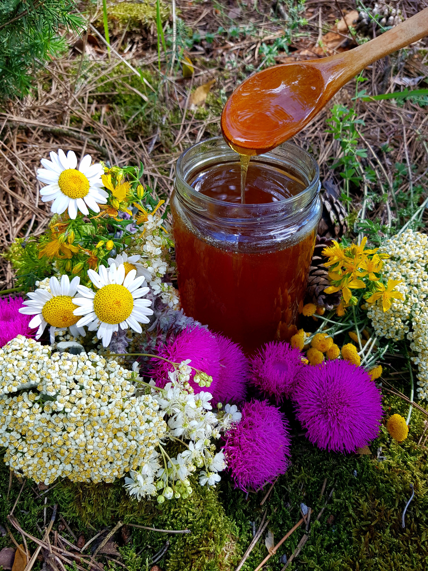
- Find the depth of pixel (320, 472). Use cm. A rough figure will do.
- about 36 cm
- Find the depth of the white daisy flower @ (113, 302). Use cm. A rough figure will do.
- about 33 cm
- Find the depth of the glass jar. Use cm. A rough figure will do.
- about 36 cm
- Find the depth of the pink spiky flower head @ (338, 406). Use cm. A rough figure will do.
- about 35 cm
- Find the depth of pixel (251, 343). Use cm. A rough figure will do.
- about 41 cm
